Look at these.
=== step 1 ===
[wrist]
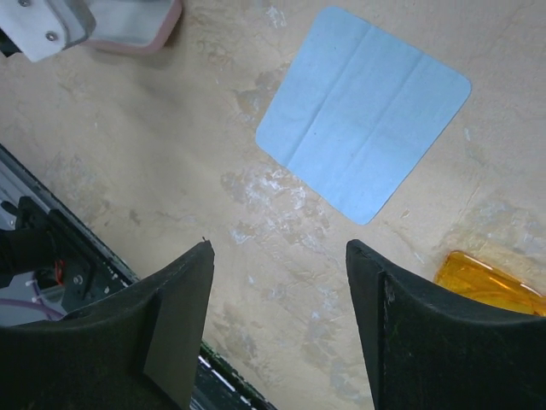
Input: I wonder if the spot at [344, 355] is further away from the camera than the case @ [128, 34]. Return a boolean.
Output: false
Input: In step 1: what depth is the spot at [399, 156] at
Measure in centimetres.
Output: 26.4 cm
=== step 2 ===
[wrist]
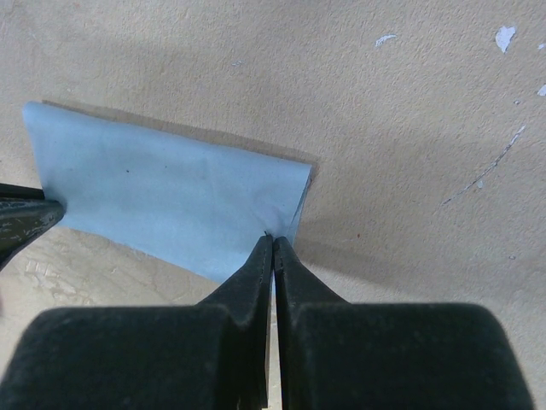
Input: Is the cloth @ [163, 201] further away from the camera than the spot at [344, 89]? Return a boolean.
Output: true
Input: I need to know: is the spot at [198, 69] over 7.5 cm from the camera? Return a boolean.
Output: true
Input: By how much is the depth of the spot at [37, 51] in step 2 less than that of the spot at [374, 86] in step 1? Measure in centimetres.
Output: 11.3 cm
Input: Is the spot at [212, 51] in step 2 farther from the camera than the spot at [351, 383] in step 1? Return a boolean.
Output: false
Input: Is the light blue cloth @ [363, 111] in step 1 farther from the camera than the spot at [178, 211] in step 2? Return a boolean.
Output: true
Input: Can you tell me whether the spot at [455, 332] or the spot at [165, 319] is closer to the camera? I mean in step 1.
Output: the spot at [455, 332]
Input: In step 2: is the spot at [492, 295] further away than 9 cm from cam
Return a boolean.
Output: true
